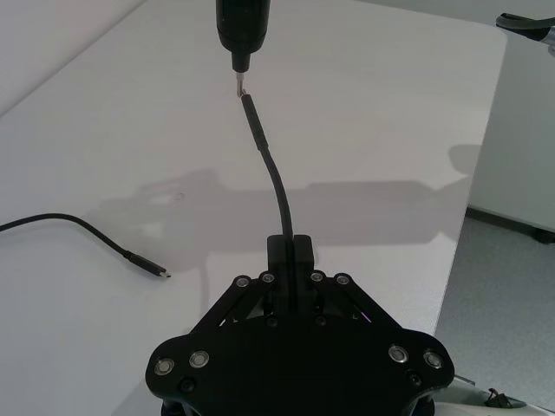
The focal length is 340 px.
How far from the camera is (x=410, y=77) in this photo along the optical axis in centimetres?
40.0

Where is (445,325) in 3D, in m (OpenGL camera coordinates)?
(0.536, -0.370, -1.077)

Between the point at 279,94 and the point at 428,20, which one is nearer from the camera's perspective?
the point at 279,94

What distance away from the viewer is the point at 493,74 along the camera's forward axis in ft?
1.31

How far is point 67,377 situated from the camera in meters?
0.23

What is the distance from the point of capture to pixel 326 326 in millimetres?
113

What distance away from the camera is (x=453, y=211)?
29.8 centimetres

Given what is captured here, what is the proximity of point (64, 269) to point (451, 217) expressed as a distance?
33.0cm

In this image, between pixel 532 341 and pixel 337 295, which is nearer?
pixel 337 295

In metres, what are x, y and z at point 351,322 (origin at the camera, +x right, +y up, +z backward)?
(0.025, -0.038, -0.114)

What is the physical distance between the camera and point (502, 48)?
1.414 feet

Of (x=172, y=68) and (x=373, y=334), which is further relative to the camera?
(x=172, y=68)

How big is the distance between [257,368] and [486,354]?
3.926ft

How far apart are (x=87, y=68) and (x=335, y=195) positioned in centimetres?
37.3

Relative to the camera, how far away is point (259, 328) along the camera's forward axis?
0.11m

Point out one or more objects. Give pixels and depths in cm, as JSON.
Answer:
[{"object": "worktop", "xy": [364, 130], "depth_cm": 35.3}]

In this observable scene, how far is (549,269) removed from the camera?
1168 millimetres

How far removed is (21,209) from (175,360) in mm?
299
